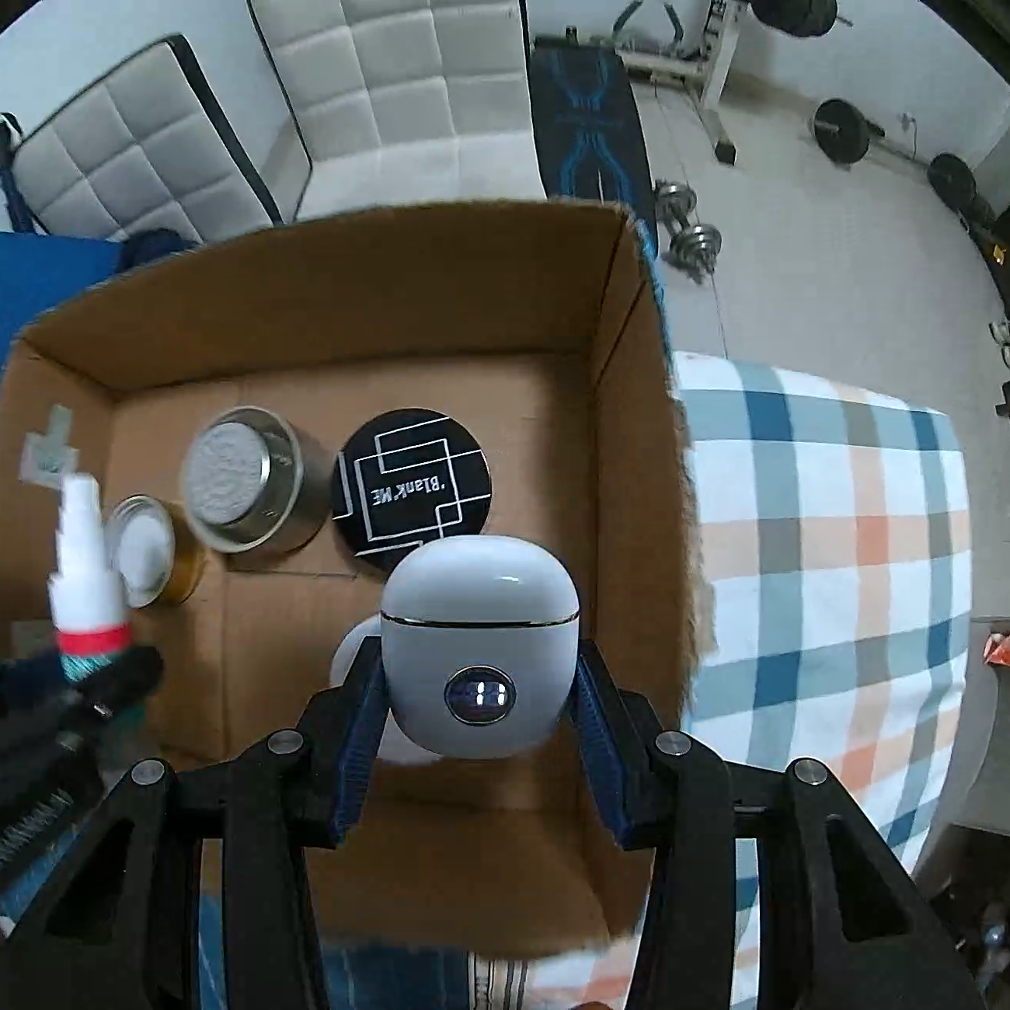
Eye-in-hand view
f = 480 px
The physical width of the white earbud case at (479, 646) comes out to 4cm.
